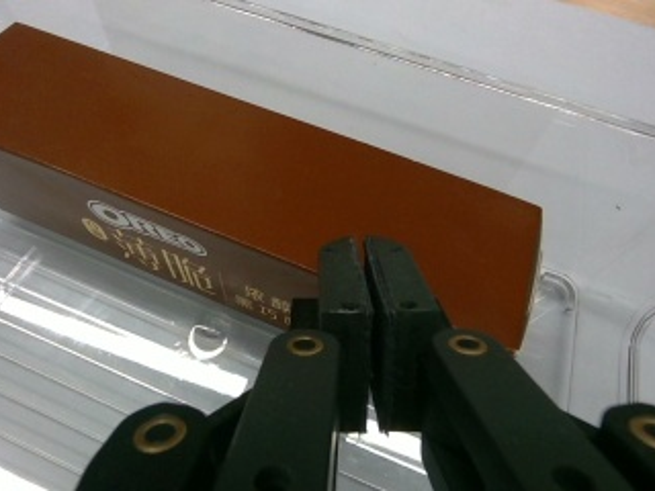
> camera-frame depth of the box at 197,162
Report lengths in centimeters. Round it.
12
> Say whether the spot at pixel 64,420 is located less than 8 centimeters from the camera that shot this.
nope
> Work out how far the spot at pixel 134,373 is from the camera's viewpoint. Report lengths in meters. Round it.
0.15
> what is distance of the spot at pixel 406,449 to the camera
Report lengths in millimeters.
146
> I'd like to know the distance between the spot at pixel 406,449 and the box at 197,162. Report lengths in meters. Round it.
0.11
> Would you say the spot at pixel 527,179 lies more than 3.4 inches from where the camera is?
yep
